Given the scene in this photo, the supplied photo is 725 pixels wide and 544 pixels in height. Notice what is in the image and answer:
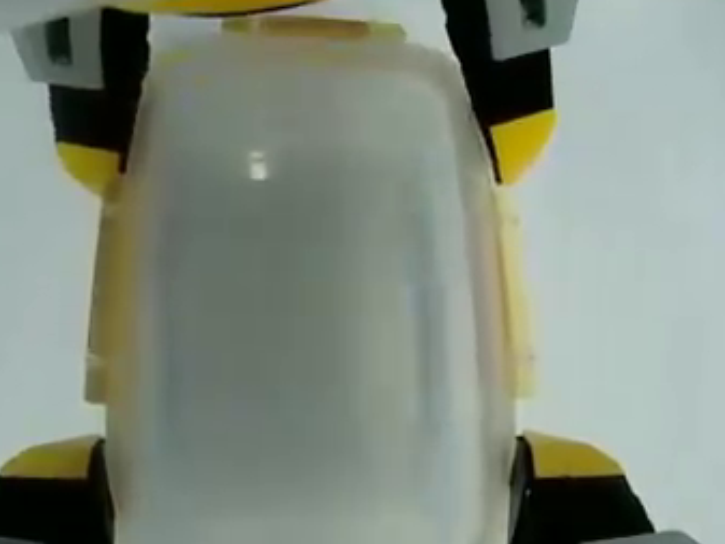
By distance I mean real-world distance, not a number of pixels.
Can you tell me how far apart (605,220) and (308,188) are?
0.587 feet

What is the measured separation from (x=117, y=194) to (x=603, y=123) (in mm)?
270

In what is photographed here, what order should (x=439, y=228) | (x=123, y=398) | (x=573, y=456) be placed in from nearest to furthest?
(x=573, y=456) → (x=123, y=398) → (x=439, y=228)

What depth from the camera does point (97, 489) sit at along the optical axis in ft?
0.24

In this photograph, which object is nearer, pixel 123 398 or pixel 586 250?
pixel 123 398

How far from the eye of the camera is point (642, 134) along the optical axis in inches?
10.10

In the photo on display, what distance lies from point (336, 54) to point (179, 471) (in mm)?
146

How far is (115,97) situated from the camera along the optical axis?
0.09m

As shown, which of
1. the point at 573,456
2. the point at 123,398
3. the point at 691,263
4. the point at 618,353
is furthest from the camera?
the point at 691,263

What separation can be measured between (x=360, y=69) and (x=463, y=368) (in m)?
0.11

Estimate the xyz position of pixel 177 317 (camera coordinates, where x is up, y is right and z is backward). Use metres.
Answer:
(-0.014, -0.053, -0.123)

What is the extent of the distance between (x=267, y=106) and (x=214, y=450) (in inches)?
4.32

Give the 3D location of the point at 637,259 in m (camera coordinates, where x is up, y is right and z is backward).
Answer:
(0.003, 0.160, -0.229)

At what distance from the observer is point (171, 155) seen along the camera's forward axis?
5.17 inches

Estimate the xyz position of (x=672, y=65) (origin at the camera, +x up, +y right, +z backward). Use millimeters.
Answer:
(163, 271, -293)

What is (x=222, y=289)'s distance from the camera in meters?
0.13

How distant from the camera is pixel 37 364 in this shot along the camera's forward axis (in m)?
0.15

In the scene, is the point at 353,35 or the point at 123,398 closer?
the point at 123,398

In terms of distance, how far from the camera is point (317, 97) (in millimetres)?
146

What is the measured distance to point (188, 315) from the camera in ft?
0.41

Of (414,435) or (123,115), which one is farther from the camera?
(414,435)

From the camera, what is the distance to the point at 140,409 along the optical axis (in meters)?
0.12

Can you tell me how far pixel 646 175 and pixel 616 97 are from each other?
0.188 feet
